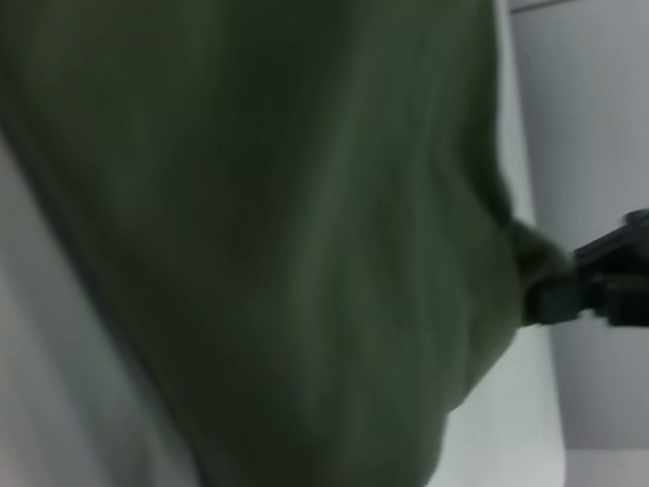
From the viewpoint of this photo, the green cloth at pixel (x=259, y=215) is 0.202m away.
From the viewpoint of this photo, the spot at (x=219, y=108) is 0.210m away.
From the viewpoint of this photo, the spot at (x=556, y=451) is 0.722m away.
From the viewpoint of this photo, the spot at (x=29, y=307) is 0.192m away.
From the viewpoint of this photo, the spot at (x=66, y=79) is 0.185m away.
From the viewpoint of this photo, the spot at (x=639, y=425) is 0.749m away.
